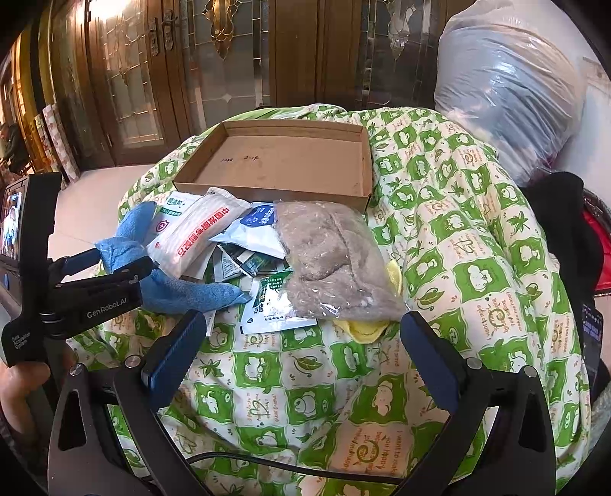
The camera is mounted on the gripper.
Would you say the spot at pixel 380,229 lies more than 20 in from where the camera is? No.
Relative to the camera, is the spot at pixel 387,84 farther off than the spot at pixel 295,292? Yes.
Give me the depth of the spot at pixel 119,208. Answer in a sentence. The camera is 15.6 in from the spot at pixel 119,208.
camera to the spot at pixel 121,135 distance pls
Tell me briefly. Close to 49.3 in.
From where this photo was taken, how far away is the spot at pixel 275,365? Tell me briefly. 7.8 in or so.
